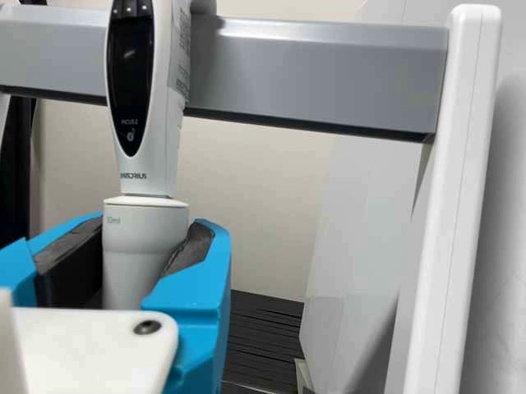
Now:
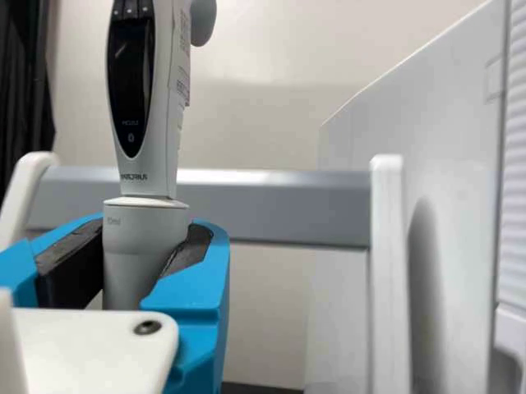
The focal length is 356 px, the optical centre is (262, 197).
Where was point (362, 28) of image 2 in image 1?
out of view
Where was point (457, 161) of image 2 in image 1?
out of view
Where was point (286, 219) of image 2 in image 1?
[319, 92]
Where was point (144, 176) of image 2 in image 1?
moved
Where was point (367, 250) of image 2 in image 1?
[428, 140]
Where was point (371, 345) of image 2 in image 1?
[420, 262]
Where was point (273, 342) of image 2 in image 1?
[275, 256]
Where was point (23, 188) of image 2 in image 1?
out of view
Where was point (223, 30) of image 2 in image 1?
out of view
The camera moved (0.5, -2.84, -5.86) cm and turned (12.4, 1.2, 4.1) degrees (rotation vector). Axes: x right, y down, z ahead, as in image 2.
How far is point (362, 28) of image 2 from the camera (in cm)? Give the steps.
In image 1: out of view, so can't triangulate
Depth by eye ~ 90.6 cm
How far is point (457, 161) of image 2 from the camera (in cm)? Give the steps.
In image 1: out of view, so can't triangulate
Depth by eye ~ 21.5 cm
